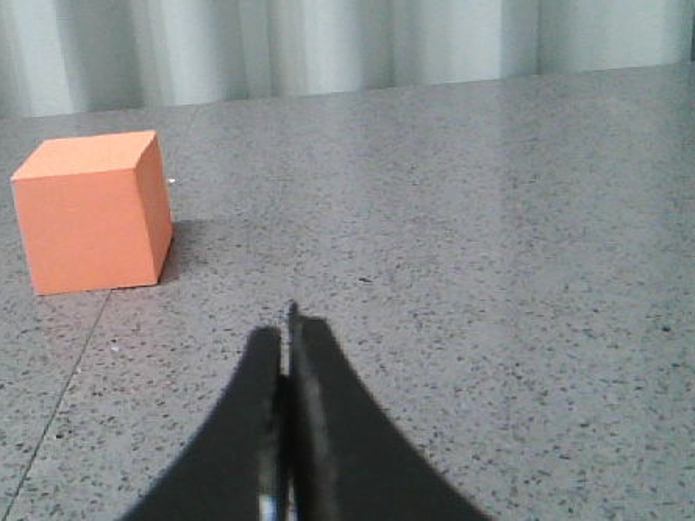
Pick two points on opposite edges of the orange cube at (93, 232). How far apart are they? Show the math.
Physical size ≈ 8.4 cm
Opposite edges: (85, 135), (99, 289)
Size in pixels = sqrt((99 - 85)^2 + (289 - 135)^2) = 155 px
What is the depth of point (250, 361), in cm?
9.9
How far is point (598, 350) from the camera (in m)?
0.297
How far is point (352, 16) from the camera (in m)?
0.698
